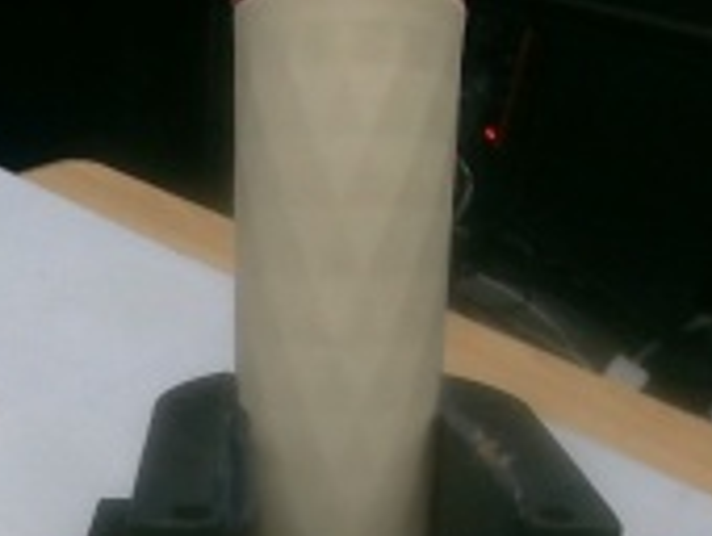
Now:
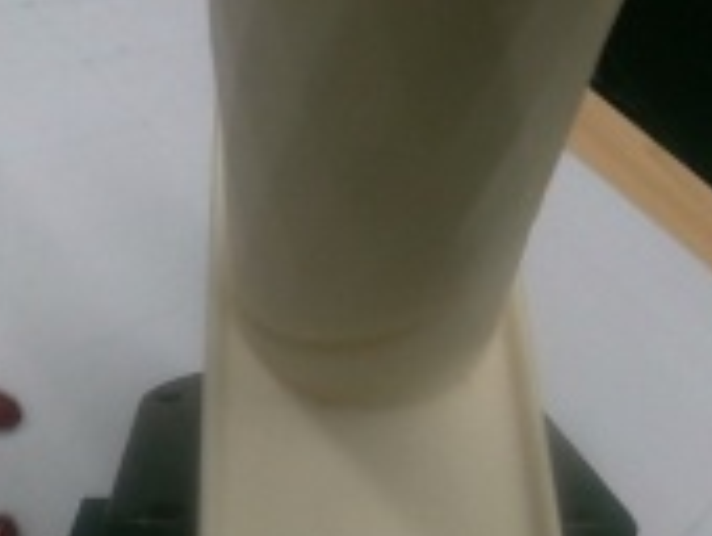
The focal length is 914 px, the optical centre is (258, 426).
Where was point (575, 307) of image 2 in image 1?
hidden
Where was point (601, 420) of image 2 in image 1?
out of view
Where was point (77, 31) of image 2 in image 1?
[122, 410]
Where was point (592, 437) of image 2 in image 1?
out of view
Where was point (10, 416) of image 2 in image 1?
out of view
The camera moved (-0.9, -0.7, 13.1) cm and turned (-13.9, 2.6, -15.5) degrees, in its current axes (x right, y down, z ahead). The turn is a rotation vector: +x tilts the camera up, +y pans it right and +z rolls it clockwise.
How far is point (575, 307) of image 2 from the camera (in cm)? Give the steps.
Match in image 1: hidden, so can't triangulate
Depth ≈ 27.4 cm
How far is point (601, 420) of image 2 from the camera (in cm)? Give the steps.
Match in image 1: out of view, so can't triangulate
Depth ≈ 24.6 cm
